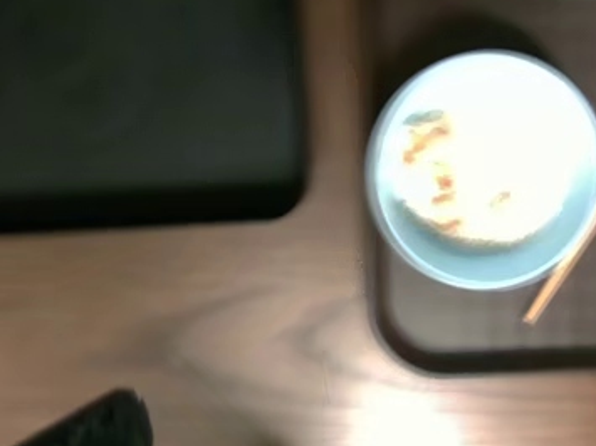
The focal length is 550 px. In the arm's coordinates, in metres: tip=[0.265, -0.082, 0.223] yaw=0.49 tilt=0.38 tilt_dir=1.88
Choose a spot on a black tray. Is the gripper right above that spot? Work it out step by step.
Black tray: pixel (57, 72)
Going straight down, the gripper lands at: (351, 247)
Error right in the image ≈ -0.166 m
Error up in the image ≈ 0.100 m
Image right, in the arm's axes = (cos(yaw), sin(yaw)) = (cos(0.49), sin(0.49)) = (0.882, 0.471)
Image up, in the arm's axes = (-sin(yaw), cos(yaw)) = (-0.471, 0.882)
Move = error right × image right + error up × image up = -0.166 × (0.882, 0.471) + 0.100 × (-0.471, 0.882) = (-0.194, 0.010) m
New position = tip + move = (0.265, -0.082) + (-0.194, 0.010) = (0.071, -0.072) m
Distance to move = √((-0.194)² + 0.010²) = 0.194 m
Lined up (within 0.02 m)? 0.194 ≥ 0.02, so no
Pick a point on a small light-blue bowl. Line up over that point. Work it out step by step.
Small light-blue bowl: pixel (487, 170)
Going straight down, the gripper lands at: (351, 247)
Error right in the image ≈ 0.076 m
Error up in the image ≈ 0.047 m
Image right, in the arm's axes = (cos(yaw), sin(yaw)) = (cos(0.49), sin(0.49)) = (0.882, 0.471)
Image up, in the arm's axes = (-sin(yaw), cos(yaw)) = (-0.471, 0.882)
Move = error right × image right + error up × image up = 0.076 × (0.882, 0.471) + 0.047 × (-0.471, 0.882) = (0.045, 0.077) m
New position = tip + move = (0.265, -0.082) + (0.045, 0.077) = (0.310, -0.005) m
Distance to move = √(0.045² + 0.077²) = 0.089 m
Lined up to begin with (within 0.02 m)? 0.089 ≥ 0.02, so no
